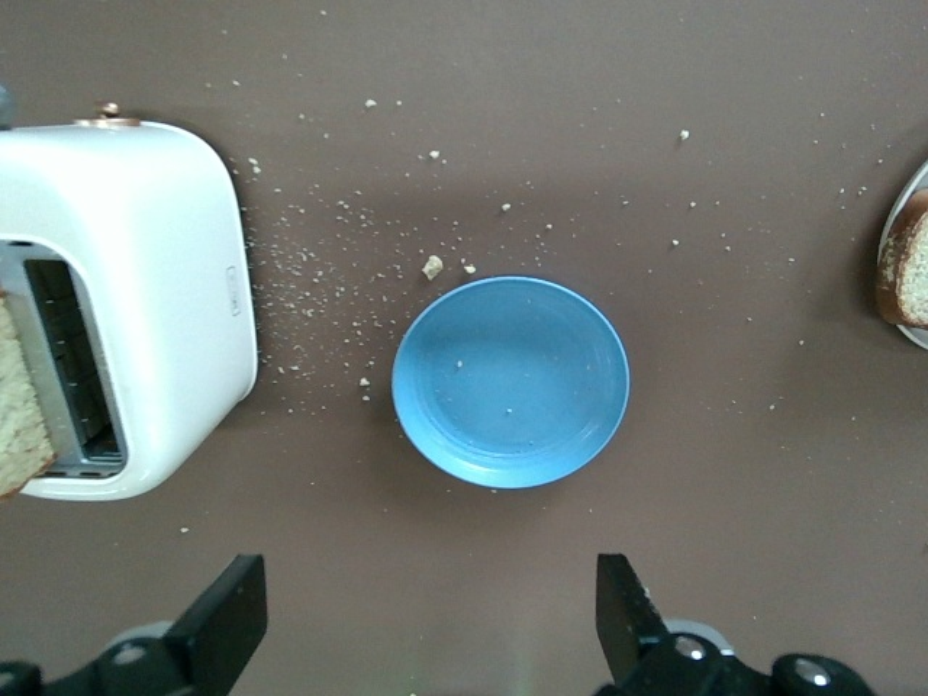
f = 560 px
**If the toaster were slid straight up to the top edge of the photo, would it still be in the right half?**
no

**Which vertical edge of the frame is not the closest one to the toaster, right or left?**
right

